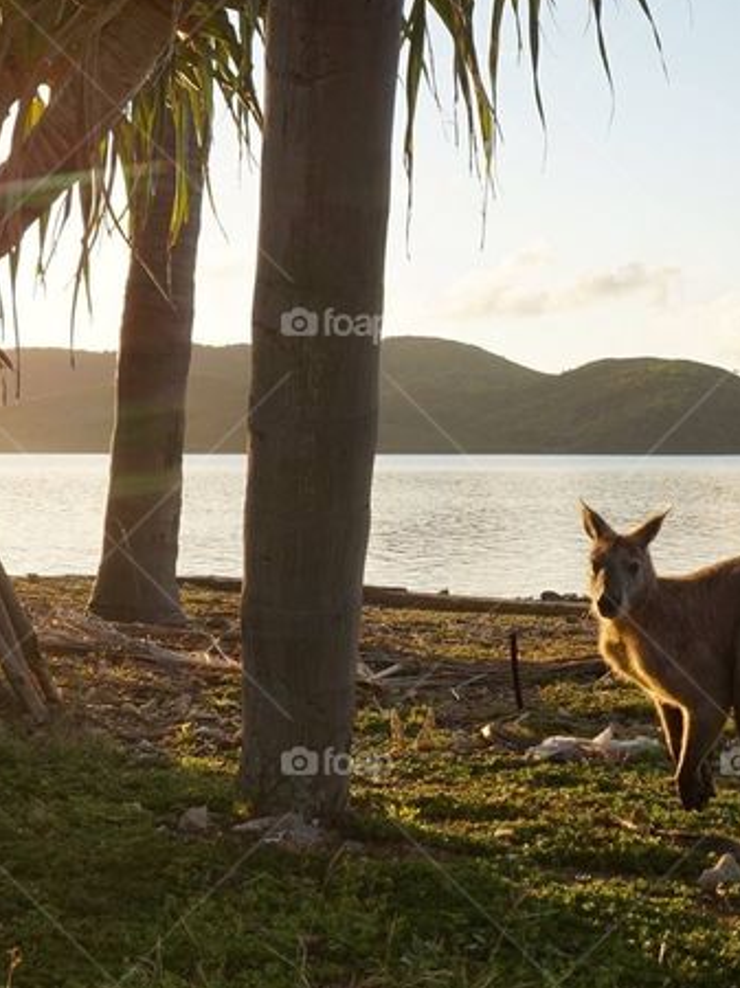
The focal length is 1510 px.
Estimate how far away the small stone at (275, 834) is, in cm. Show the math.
Opposite edges: (234, 827), (326, 840)
Physical span ≈ 37.6 cm
Span in pixels = √((326 - 234)² + (840 - 827)²) = 93 px
Depth = focal length · physical span / span in pixels = 1510 · 37.6 / 93 = 610.5 cm
